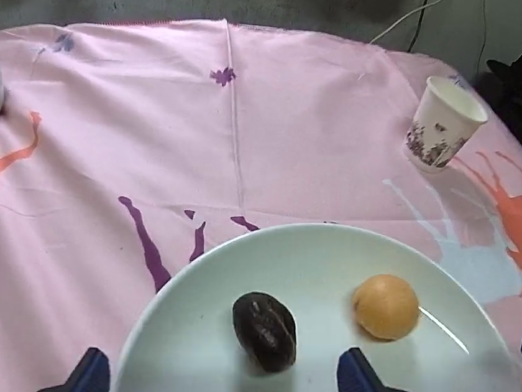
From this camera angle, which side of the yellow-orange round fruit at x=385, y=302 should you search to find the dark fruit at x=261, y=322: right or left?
left

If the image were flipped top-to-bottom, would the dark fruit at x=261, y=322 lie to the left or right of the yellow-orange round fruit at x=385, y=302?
left

